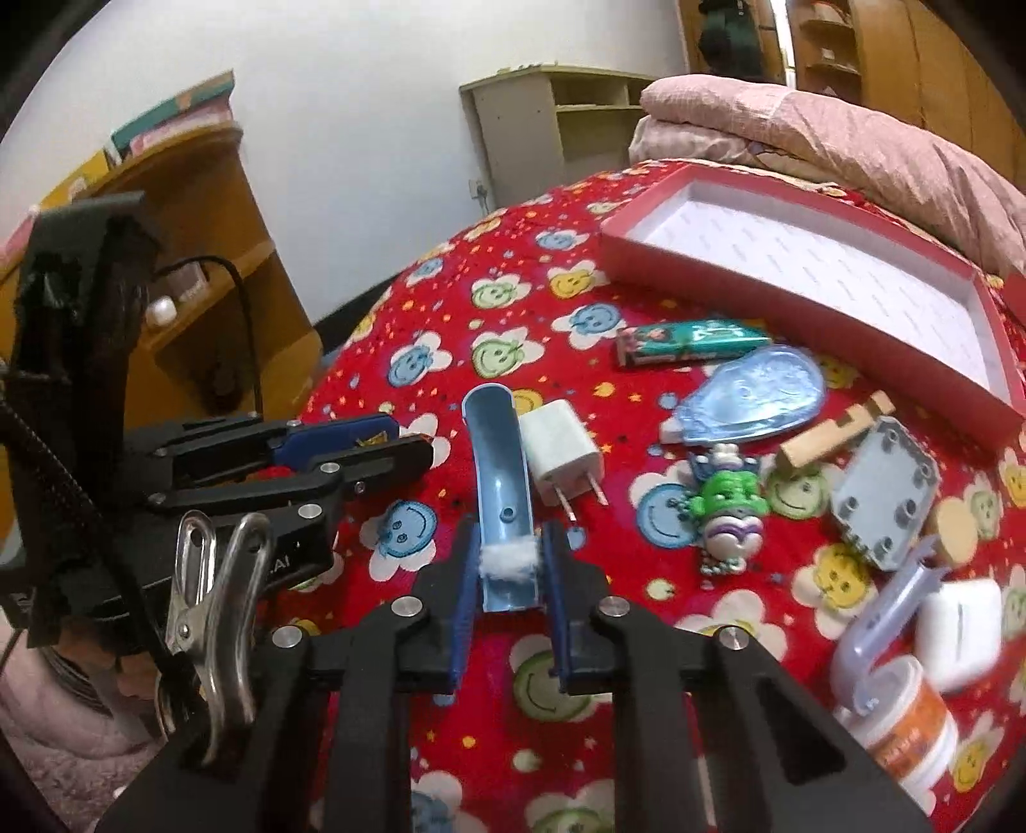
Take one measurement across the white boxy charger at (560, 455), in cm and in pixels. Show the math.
Physical size ≈ 3.7 cm
Endpoints: (537, 408), (580, 494)
Apparent size = √((580 − 537)² + (494 − 408)²) = 96 px
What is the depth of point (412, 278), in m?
0.295
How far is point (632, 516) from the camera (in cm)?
14.0
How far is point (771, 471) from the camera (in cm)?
13.4
